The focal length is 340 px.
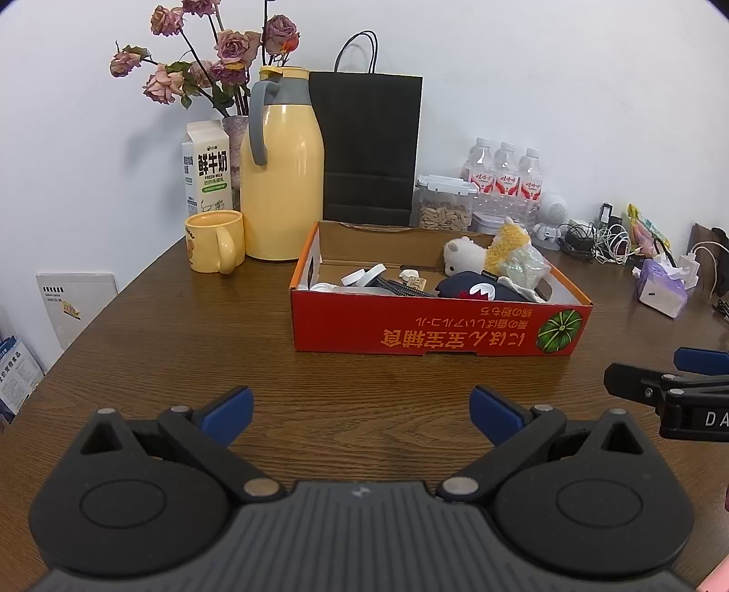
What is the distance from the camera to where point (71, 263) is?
0.788 meters

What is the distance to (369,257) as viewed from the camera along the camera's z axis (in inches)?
21.00

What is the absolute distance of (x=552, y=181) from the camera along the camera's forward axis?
0.722m

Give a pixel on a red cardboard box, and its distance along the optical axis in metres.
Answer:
(438, 328), 0.327 metres

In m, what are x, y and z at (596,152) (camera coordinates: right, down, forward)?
(0.618, -0.399, 0.675)

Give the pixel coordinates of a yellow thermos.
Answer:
(280, 182)

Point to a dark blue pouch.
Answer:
(474, 292)

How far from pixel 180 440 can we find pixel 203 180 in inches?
22.95

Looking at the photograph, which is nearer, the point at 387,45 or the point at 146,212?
the point at 387,45

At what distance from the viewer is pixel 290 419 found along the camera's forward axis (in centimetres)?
26.4

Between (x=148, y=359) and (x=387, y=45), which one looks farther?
(x=387, y=45)

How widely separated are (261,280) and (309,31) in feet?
1.833

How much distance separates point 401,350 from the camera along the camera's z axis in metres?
0.342

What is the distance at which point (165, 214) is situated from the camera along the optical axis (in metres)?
0.743

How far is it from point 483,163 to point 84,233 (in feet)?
3.626

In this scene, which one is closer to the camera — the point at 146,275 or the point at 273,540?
the point at 273,540

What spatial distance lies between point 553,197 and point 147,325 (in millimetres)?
843

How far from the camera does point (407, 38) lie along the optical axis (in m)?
0.566

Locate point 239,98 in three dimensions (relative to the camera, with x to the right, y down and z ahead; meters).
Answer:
(-0.229, -0.384, 0.523)

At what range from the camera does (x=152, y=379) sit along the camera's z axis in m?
0.283
